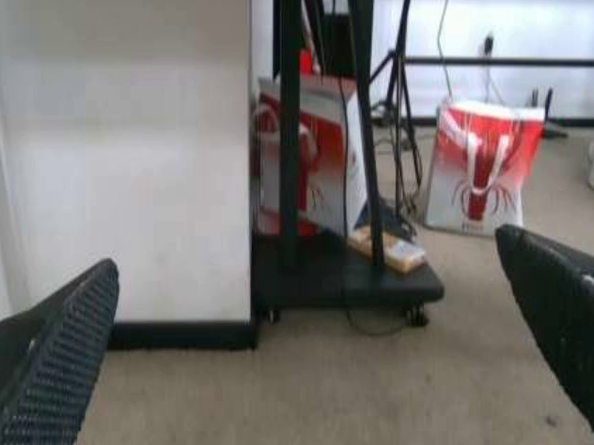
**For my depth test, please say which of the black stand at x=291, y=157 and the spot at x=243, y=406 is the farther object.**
black stand at x=291, y=157

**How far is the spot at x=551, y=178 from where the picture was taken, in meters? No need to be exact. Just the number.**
2.03

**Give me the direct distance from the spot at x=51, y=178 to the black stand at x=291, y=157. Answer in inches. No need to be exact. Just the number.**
18

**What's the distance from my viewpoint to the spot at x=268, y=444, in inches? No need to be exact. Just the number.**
28

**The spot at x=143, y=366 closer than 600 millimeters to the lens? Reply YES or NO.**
NO

